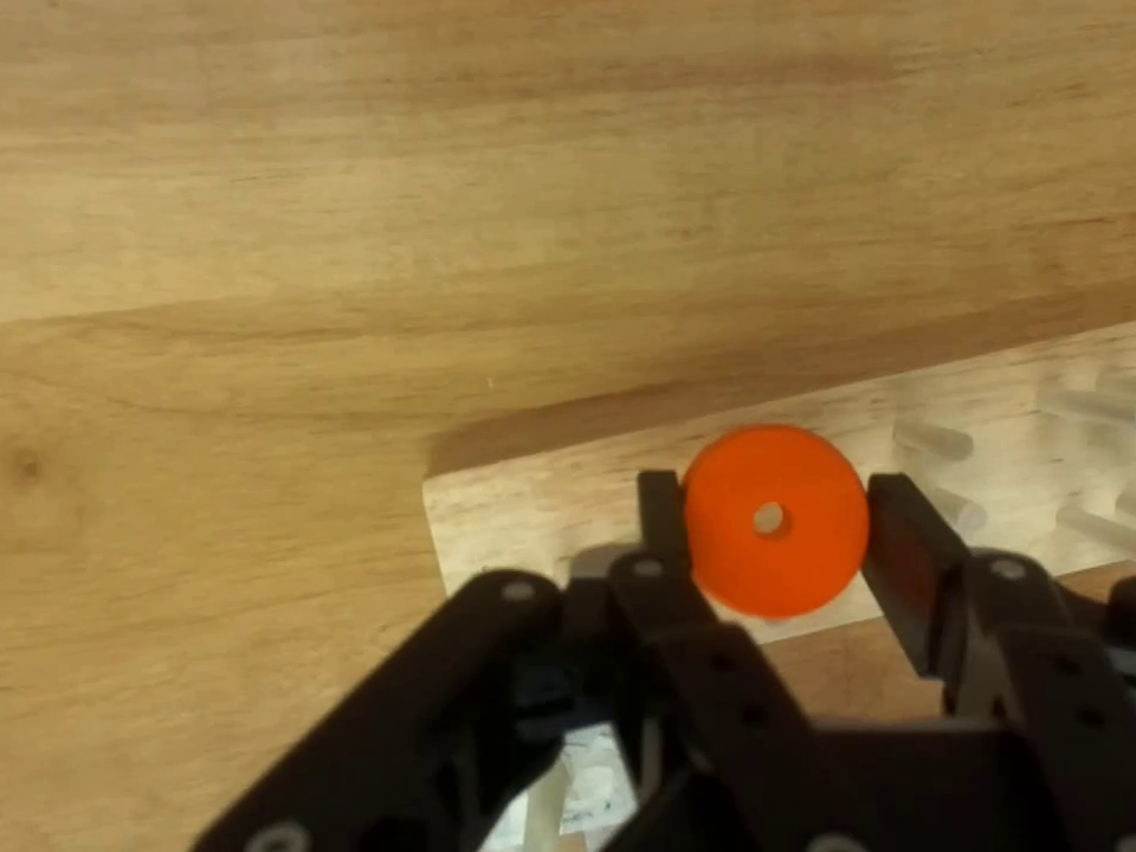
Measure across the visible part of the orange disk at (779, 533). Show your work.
True size ≈ 3.8 cm
Opposite edges: (764, 424), (791, 620)
Size in the image = sqrt((791 - 764)^2 + (620 - 424)^2) = 198 px
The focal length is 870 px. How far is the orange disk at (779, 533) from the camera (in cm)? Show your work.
Distance = focal length * true size / size in the image = 870 * 3.8 / 198 = 16.7 cm
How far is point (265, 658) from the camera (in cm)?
20.1
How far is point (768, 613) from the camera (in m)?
0.165
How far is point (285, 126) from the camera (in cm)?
18.8
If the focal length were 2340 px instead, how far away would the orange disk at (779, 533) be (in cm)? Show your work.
Distance = focal length * true size / size in the image = 2340 * 3.8 / 198 = 44.9 cm
